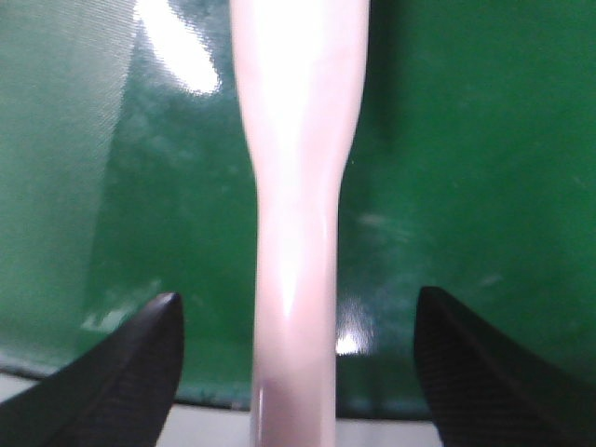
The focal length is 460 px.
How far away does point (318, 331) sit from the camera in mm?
134

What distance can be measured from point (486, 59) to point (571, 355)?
0.453 ft

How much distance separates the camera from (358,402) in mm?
219

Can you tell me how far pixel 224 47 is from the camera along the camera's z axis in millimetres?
185

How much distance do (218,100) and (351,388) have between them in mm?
143

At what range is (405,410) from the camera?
20.6cm

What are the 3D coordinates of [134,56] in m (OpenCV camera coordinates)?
(-0.065, -0.062, 0.187)

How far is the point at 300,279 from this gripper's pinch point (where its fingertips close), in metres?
0.02

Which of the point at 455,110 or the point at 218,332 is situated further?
the point at 218,332

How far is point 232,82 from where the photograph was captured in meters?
0.19

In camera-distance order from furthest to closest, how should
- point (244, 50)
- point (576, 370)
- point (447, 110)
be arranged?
point (576, 370) → point (447, 110) → point (244, 50)

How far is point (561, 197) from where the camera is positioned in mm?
199

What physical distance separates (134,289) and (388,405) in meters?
0.12

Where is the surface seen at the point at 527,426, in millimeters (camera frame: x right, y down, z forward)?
(34, 32, 68)

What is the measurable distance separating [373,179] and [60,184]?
5.27 inches

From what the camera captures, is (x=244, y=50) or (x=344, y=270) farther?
(x=344, y=270)

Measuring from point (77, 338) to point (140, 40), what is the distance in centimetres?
13.4

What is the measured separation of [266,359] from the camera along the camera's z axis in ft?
0.45

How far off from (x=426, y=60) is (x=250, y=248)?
107 mm

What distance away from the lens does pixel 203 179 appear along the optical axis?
199 millimetres

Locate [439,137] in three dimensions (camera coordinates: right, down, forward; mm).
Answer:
(58, -30, 192)

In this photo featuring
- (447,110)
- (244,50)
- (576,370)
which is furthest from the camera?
(576,370)

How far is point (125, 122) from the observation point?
194mm

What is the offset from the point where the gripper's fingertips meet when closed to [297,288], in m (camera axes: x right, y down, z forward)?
(0.000, -0.007, 0.015)

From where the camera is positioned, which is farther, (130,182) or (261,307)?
(130,182)

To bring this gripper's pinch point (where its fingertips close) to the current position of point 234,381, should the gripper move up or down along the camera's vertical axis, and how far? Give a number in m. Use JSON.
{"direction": "down", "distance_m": 0.047}

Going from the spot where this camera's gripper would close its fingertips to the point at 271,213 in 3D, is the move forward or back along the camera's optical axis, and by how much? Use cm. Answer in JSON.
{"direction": "forward", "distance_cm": 1.8}
